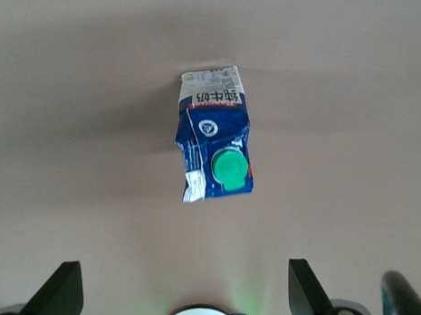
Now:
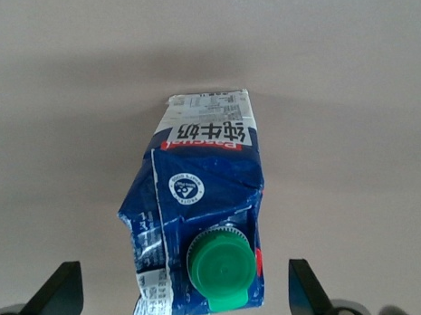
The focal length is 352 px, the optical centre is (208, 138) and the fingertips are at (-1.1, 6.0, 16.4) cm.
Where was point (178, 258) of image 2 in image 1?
[207, 164]
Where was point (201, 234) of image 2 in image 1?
[218, 151]
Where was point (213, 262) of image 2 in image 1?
[225, 165]
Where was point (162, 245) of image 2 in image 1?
[198, 157]
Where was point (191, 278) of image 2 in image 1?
[214, 175]
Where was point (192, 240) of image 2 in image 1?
[213, 154]
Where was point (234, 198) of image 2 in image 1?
[234, 131]
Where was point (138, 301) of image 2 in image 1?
[186, 189]
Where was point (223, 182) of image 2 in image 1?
[227, 124]
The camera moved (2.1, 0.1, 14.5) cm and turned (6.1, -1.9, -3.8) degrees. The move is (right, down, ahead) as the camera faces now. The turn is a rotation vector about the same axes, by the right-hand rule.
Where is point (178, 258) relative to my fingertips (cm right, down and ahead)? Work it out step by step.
Same point in image 1: (207, 164)
Lens distortion: small
Without the rotation = (207, 164) rotated by (-6.1, 1.9, 3.8) degrees = (216, 202)
Shift in y = 202 - 258 = -56 px
Pixels from centre = 202 - 138 = 64 px
Depth = (focal length * move down - pixels from centre * move ahead) / shift = (352 * 0.1 - 64 * 14.5) / (-56) = (35.2 - 928) / (-56) = -892.8 / (-56) = 15.9 cm
Right of the camera = (x - centre x) * depth / focal length = (178 - 208) * 15.9 / 352 = -1.4 cm
Down from the camera = (y - centre y) * depth / focal length = (258 - 138) * 15.9 / 352 = 5.4 cm
Offset = (right, down, depth) - fingertips = (-1.4, 5.4, 15.9) - (-1.1, 6.0, 16.4) = (-0.3, -0.6, -0.5) cm
If I closed now, would that point be between the fingertips? yes
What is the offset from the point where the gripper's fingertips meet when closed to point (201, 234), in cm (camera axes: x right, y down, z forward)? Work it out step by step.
Same point in image 1: (218, 151)
Lens distortion: small
Without the rotation = (218, 151) rotated by (-6.1, 1.9, 3.8) degrees = (228, 190)
Shift in y = 190 - 234 = -44 px
Pixels from centre = 190 - 138 = 52 px
Depth = (focal length * move down - pixels from centre * move ahead) / shift = (352 * 0.1 - 52 * 14.5) / (-44) = (35.2 - 754) / (-44) = -718.8 / (-44) = 16.3 cm
Right of the camera = (x - centre x) * depth / focal length = (201 - 208) * 16.3 / 352 = -0.3 cm
Down from the camera = (y - centre y) * depth / focal length = (234 - 138) * 16.3 / 352 = 4.4 cm
Offset = (right, down, depth) - fingertips = (-0.3, 4.4, 16.3) - (-1.1, 6.0, 16.4) = (0.8, -1.6, -0.1) cm
If I closed now, would that point be between the fingertips? maybe
